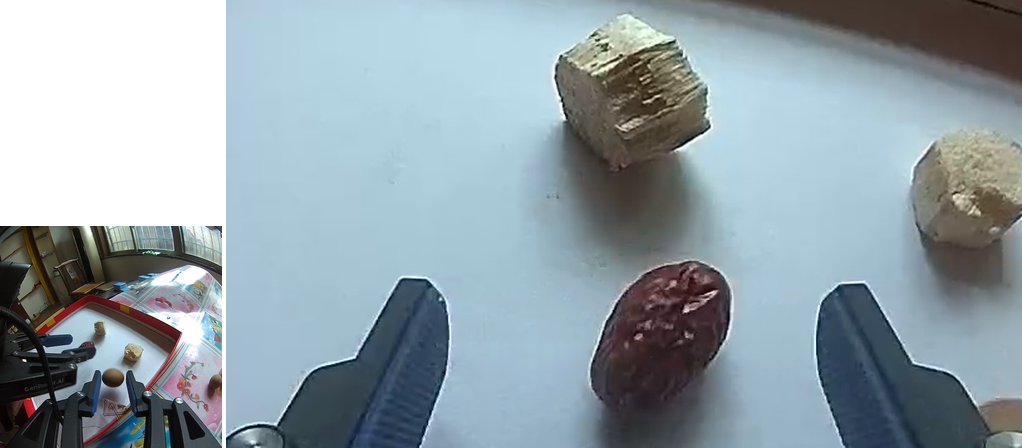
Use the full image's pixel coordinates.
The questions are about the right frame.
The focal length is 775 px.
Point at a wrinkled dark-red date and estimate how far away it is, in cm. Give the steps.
Pixel: (662, 335)
Endpoints: (617, 412), (703, 263)
Span in pixels = √((703 - 617)² + (412 - 263)²) = 172 px
True span ≈ 3.1 cm
Distance from the camera = focal length × true span / span in pixels = 775 × 3.1 / 172 = 14.0 cm
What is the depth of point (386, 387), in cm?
9.0
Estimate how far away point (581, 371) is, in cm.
13.9
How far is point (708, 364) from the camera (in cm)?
13.8
